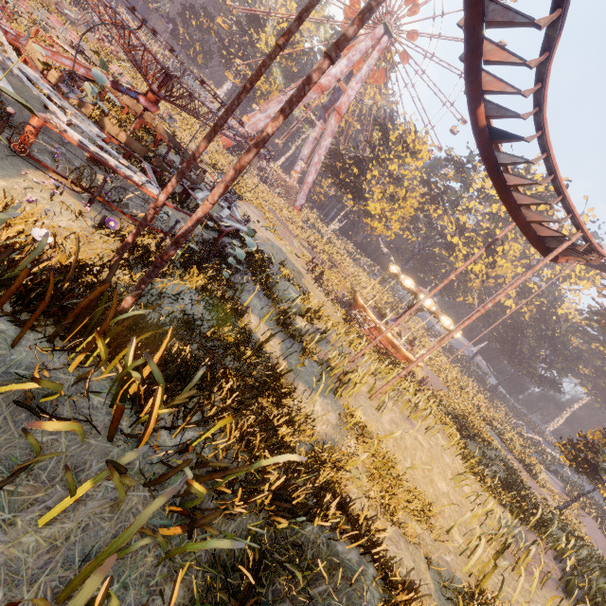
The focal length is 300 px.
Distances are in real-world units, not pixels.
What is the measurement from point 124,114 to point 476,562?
22.9 metres

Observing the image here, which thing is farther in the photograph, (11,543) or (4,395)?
(4,395)

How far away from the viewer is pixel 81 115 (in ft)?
30.4

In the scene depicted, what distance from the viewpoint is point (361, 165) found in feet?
120

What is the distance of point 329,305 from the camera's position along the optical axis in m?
20.8

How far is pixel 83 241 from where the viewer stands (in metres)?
6.59

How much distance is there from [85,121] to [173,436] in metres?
10.5

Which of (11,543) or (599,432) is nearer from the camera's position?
(11,543)

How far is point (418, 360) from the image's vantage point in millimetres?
11836

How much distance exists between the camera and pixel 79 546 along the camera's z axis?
8.24 ft

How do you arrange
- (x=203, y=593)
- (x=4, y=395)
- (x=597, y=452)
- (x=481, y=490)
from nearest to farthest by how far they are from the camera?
1. (x=4, y=395)
2. (x=203, y=593)
3. (x=481, y=490)
4. (x=597, y=452)

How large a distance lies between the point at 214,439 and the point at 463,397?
2988 centimetres

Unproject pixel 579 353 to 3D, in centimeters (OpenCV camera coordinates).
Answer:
(4552, 835, 4997)

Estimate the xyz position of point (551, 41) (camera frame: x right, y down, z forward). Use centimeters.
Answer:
(481, -507, 587)

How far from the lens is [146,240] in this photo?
8688 mm

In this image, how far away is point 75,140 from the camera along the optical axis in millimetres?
7812

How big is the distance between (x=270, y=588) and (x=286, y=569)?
280 mm

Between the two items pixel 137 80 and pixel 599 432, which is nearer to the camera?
pixel 599 432

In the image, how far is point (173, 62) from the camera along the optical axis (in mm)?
58188

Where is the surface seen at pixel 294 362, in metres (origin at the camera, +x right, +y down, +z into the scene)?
(-0.31, 2.07, 10.59)

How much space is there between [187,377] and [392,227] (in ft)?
134

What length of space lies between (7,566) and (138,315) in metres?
2.25

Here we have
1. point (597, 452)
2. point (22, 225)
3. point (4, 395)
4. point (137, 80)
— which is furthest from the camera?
point (137, 80)
